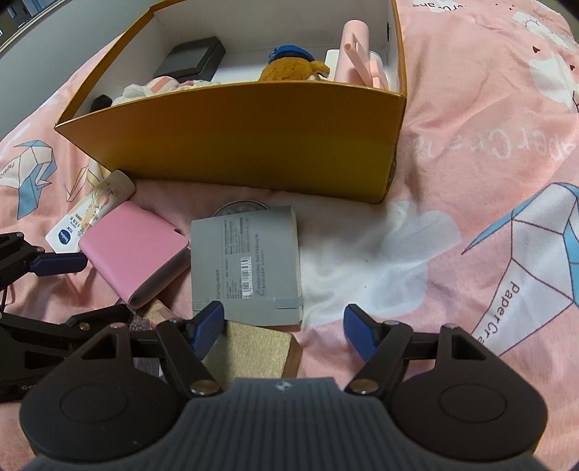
the bedspread at (470, 145) depth estimate: 14.6 cm
camera depth of the gold block at (249, 350): 13.2 cm
the grey notebook at (248, 259) depth value: 16.2 cm
